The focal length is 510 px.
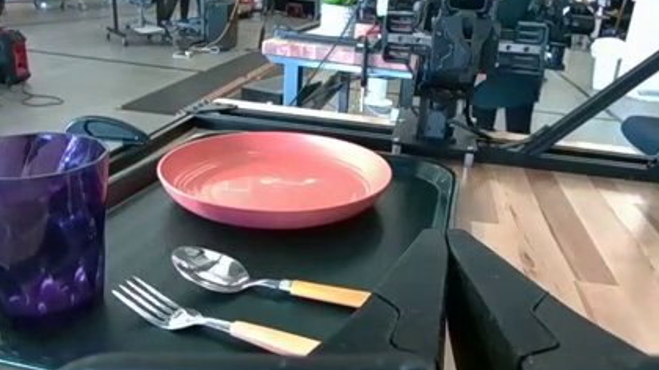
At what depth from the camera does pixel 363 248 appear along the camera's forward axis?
1.617 ft

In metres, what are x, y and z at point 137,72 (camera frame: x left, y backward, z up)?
(1.574, -4.446, 0.937)

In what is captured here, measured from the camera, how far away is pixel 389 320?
0.217ft

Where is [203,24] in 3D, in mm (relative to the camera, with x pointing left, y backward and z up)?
(1167, -4932, 1516)

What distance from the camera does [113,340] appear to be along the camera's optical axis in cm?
36.7

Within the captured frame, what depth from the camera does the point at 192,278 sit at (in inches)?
17.08

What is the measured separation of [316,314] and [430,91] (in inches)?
17.07

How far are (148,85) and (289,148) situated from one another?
3.700m

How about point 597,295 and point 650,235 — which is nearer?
point 597,295

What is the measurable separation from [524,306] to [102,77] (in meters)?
4.607

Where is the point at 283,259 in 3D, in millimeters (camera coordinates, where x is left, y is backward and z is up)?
(39, -471, -67)

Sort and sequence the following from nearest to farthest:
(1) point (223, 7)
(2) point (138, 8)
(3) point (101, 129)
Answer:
(3) point (101, 129) → (1) point (223, 7) → (2) point (138, 8)

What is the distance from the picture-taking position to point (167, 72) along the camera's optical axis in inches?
176.95

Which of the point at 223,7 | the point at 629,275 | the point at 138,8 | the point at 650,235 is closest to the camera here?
the point at 629,275

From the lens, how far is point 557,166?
28.58 inches

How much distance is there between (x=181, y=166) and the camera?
596 millimetres

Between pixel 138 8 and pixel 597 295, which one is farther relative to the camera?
pixel 138 8

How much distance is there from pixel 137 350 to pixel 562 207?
48.9 cm

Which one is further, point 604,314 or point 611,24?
point 611,24

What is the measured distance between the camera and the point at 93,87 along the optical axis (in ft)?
13.038

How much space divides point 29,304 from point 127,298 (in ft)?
0.201

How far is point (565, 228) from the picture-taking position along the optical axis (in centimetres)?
54.7

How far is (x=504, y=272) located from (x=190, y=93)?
4055 millimetres
